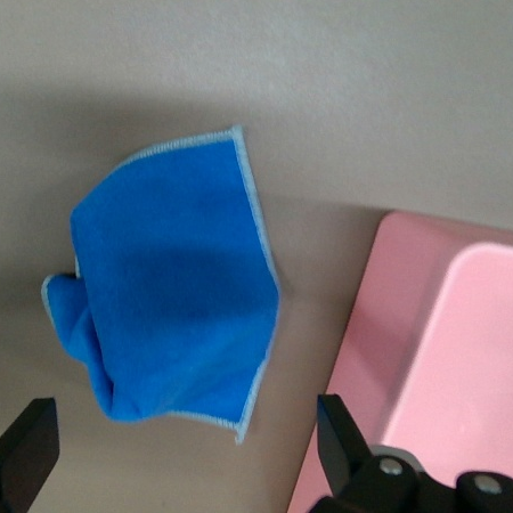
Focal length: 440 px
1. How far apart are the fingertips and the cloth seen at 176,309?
The Euclidean distance from the gripper fingertips to the cloth seen at 176,309 is 0.097 metres.
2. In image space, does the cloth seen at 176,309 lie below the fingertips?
No.
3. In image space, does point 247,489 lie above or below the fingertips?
In the image, point 247,489 is below the fingertips.
